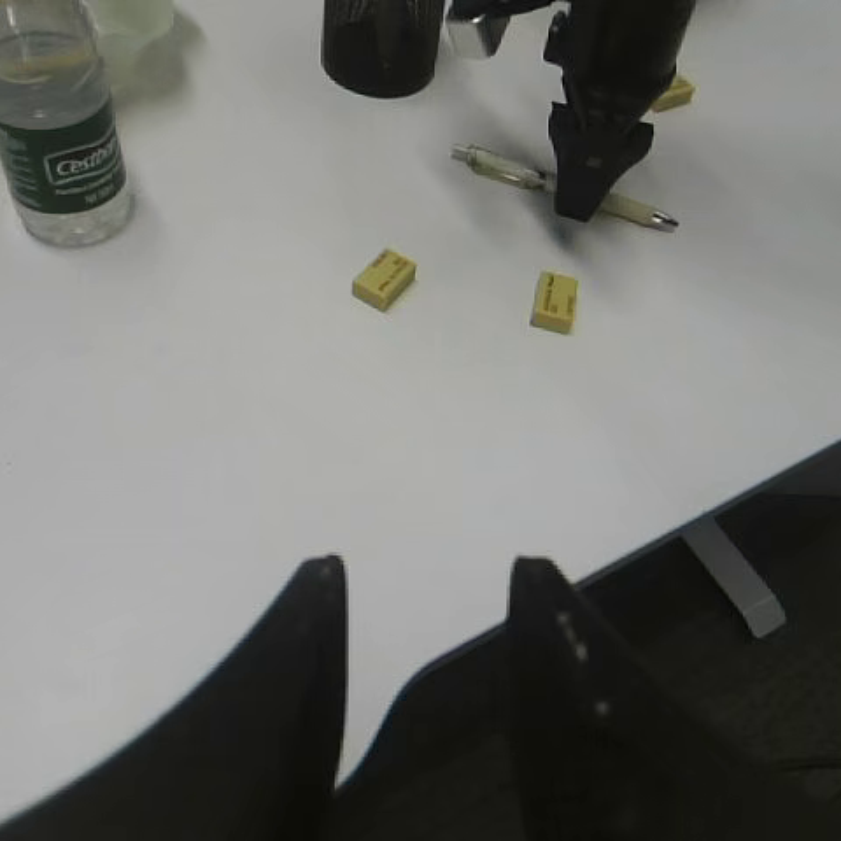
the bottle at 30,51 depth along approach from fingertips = 0.304 m
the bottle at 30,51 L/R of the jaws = left
